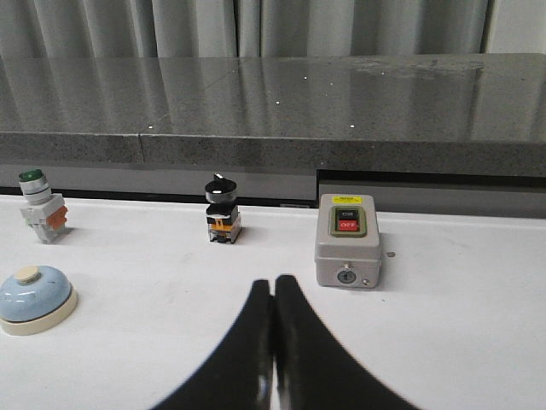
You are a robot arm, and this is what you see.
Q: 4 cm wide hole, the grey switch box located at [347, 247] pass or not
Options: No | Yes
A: No
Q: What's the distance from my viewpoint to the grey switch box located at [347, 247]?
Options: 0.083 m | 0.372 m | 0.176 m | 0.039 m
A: 0.372 m
